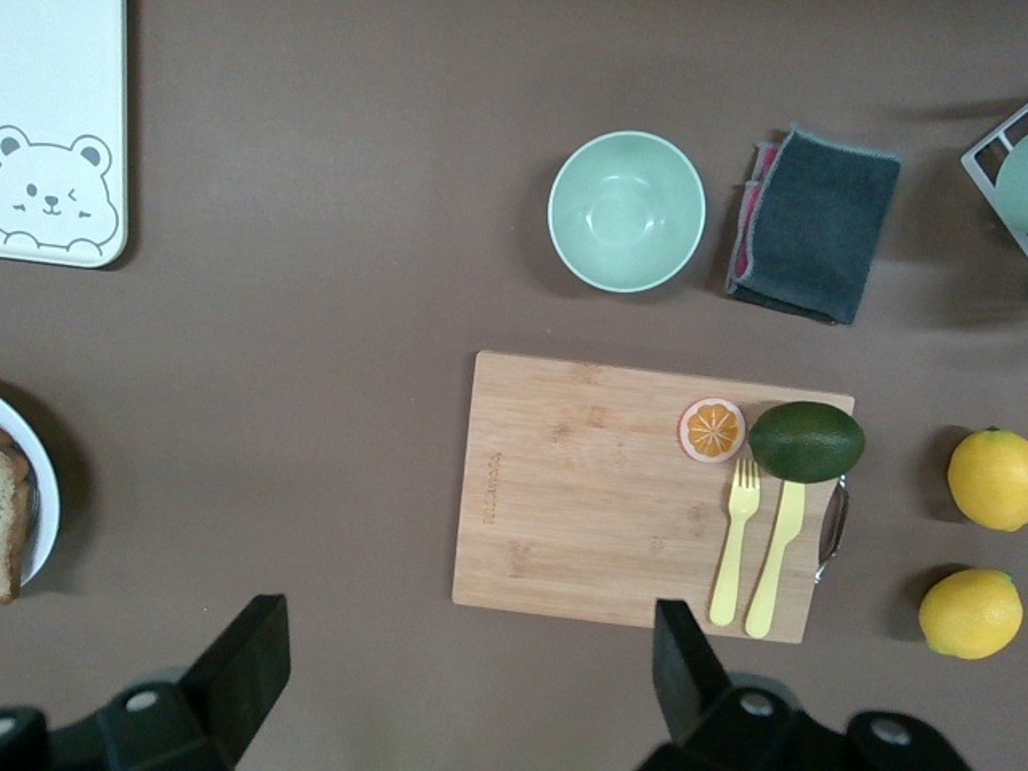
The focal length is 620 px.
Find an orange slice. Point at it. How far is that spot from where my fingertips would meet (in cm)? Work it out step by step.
Where the fingertips would meet: pixel (476, 614), depth ≈ 16.4 cm
Orange slice: pixel (712, 426), depth ≈ 53.6 cm
Forward = object depth - fingertip depth = 53.6 - 16.4 = 37.2 cm
Right of the fingertips ≈ 17.9 cm
Down from the fingertips ≈ -2.7 cm
Distance = √(forward² + right² + down²) = √(37.2² + 17.9² + (-2.7)²) = 41.4 cm
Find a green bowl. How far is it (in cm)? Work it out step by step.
Location: (627, 196)
Edge pixels: (626, 132), (626, 291)
Span in the image = 291 - 132 = 159 px
True span ≈ 12.0 cm
Depth = focal length · true span / span in the image = 620 · 12.0 / 159 = 46.8 cm
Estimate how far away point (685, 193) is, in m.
0.48
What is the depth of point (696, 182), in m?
0.47
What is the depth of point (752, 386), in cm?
53.5
